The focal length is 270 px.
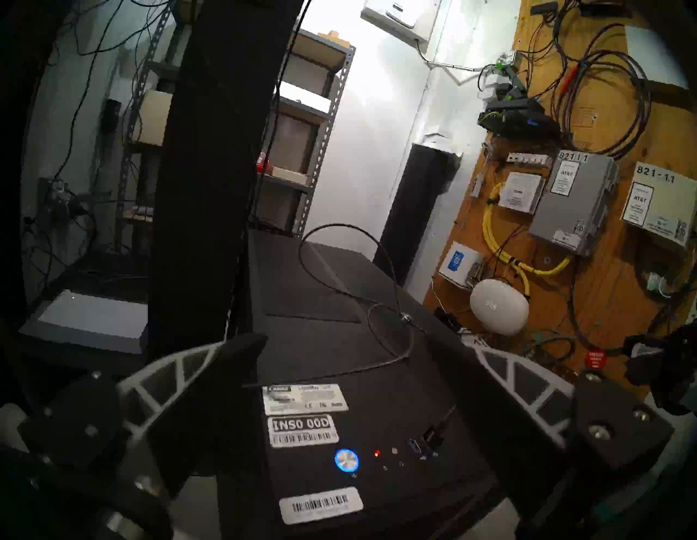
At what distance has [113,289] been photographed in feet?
2.546

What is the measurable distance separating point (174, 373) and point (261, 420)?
0.138 m

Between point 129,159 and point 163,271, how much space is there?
106.3 centimetres

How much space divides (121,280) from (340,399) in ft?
3.275

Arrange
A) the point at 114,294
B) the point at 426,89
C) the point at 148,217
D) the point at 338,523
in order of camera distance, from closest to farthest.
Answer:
the point at 338,523
the point at 114,294
the point at 148,217
the point at 426,89

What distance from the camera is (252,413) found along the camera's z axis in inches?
7.55

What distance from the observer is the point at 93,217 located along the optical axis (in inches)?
42.62

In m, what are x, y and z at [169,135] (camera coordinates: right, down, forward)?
(-0.253, -0.189, 0.338)

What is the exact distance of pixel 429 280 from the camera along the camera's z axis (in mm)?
1729

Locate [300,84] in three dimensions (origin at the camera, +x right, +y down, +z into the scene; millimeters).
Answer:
(-269, -1074, 1444)

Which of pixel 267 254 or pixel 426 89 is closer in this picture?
pixel 267 254

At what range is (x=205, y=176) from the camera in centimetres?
37.6

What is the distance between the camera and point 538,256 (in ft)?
3.522

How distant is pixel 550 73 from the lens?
1034 millimetres

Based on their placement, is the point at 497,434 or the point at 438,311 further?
the point at 438,311

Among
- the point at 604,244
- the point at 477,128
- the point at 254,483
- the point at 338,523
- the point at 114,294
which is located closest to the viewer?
the point at 338,523

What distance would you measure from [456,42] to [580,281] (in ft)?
5.828

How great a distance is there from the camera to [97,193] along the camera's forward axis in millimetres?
1226

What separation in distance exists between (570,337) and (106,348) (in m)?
1.504

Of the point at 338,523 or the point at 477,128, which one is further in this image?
the point at 477,128

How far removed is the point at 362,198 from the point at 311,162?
477 millimetres

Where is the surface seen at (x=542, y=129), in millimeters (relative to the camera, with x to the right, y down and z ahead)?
(828, -583, 976)

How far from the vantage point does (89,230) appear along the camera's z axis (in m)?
1.045
